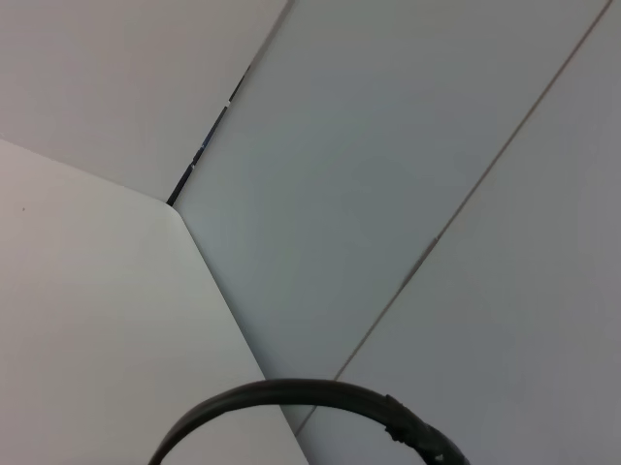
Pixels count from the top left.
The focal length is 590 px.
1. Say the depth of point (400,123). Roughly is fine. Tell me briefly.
53 centimetres or so.
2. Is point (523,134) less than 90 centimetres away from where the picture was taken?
Yes.
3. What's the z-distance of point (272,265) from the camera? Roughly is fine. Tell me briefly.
Its depth is about 60 centimetres.
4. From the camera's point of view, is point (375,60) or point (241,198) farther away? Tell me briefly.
Farther: point (241,198)
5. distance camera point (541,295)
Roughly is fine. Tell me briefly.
Point (541,295) sits about 39 centimetres away.
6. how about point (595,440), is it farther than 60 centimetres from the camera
No.
